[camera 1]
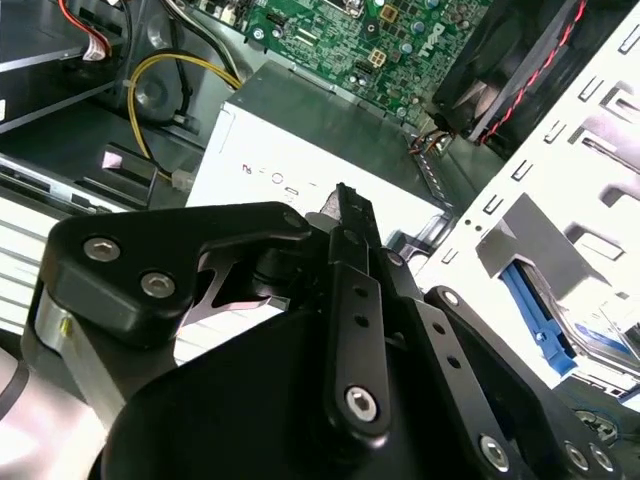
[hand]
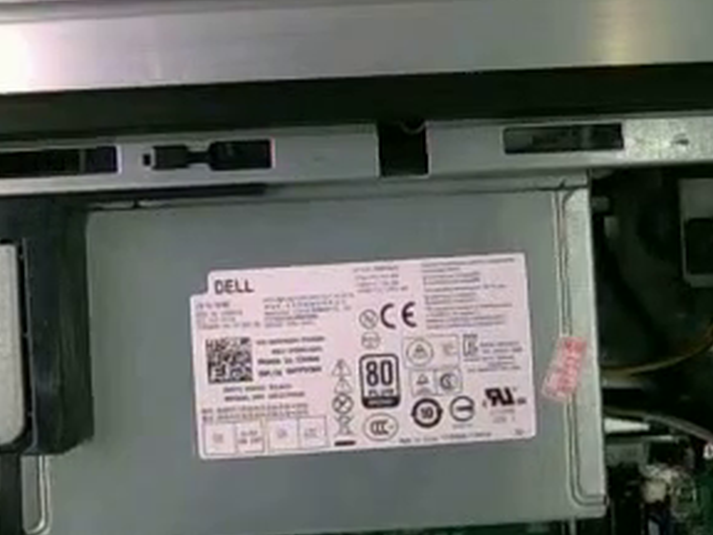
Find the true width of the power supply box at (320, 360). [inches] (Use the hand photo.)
3.0 inches
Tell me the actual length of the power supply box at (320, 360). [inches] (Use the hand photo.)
4.5 inches
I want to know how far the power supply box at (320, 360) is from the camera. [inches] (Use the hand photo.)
8.8 inches
